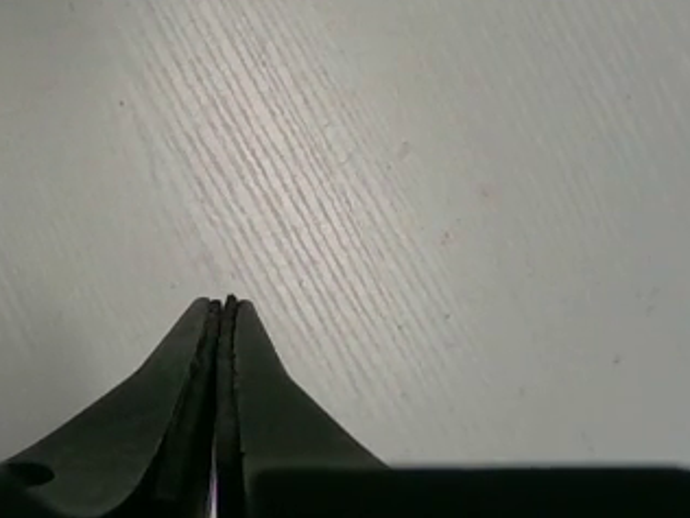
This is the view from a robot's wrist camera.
depth from camera for the spot at pixel [66, 460]
[A] 8 centimeters
[B] 5 centimeters
A
Need depth of the spot at pixel [531, 81] from the camera.
[A] 15 centimeters
[B] 32 centimeters
[C] 7 centimeters
[D] 68 centimeters
B
Distance of the spot at pixel [267, 315] from the lens?
[A] 29 centimeters
[B] 21 centimeters
A
How much is the distance from the spot at pixel [201, 127] to the spot at pixel [588, 372]?
[A] 8 centimeters
[B] 2 centimeters
[C] 4 centimeters
[D] 16 centimeters
D
What distance is the spot at pixel [269, 298] from the camera at?
[A] 29 centimeters
[B] 54 centimeters
A
distance from camera to the spot at pixel [653, 241]?
[A] 33 centimeters
[B] 16 centimeters
A
Depth estimate for the spot at pixel [588, 372], please.
[A] 95 centimeters
[B] 55 centimeters
[C] 32 centimeters
[D] 18 centimeters
C
Please report the distance between the lens and the spot at pixel [201, 127].
[A] 49 centimeters
[B] 17 centimeters
[C] 29 centimeters
C
